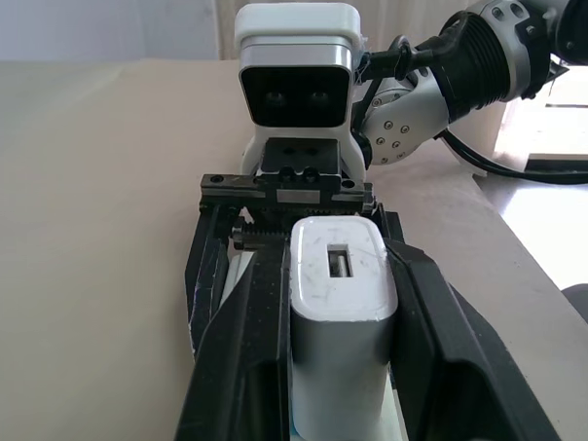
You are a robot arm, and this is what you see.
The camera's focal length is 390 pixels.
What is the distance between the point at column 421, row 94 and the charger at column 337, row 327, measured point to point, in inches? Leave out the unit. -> 8.0
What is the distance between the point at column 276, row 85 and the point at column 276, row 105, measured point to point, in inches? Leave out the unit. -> 0.5
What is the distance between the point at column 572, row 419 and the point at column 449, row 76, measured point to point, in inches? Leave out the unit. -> 7.3
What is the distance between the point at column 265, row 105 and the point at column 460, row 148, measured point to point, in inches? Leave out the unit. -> 8.2
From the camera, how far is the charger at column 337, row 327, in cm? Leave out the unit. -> 7.1
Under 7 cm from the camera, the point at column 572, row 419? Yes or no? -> no
